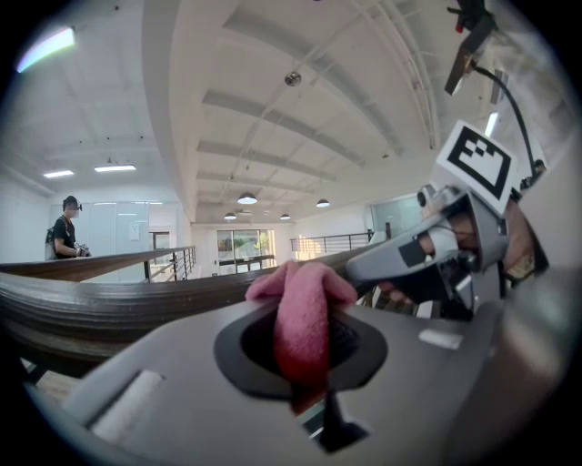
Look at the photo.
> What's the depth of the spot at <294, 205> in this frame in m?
7.78
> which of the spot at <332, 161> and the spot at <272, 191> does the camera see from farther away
spot at <272, 191>
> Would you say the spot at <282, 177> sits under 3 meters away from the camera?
no
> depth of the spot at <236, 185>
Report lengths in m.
5.48
